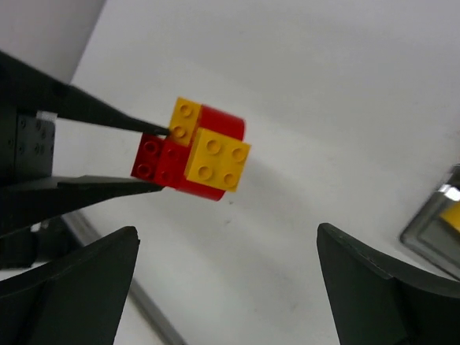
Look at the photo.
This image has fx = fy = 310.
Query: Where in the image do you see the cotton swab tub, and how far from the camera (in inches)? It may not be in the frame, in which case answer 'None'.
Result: None
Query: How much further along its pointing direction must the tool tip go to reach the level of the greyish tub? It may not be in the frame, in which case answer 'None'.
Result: around 3.2 inches
